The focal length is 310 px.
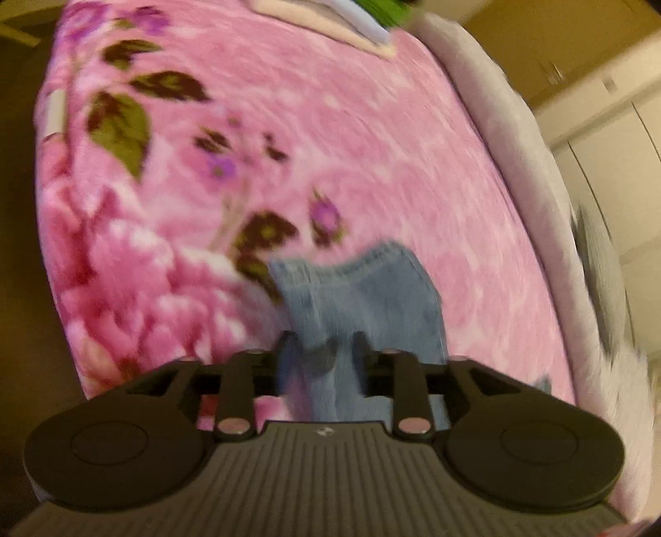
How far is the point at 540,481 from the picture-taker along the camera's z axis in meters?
0.036

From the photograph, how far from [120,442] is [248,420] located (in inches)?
1.22

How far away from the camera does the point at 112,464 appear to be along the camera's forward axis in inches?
1.58

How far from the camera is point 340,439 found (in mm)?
58

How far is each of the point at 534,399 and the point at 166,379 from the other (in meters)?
0.105

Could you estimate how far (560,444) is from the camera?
43 millimetres

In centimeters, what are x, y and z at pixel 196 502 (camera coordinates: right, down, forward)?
(-2.2, 4.1, 3.8)

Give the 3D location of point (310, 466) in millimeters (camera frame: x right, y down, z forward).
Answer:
(-3, 39, 50)

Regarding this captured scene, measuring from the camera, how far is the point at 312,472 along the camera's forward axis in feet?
0.158

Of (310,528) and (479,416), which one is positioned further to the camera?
(479,416)

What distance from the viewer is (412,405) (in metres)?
0.069

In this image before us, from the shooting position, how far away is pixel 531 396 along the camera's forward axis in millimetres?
63

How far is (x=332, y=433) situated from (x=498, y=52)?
225.9cm

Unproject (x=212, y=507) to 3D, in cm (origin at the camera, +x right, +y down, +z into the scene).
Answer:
(-1.9, 4.1, 3.7)

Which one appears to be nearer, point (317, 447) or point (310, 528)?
point (310, 528)

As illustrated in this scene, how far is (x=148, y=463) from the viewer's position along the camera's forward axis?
44mm

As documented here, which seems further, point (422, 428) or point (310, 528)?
point (422, 428)

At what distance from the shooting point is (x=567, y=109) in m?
1.259
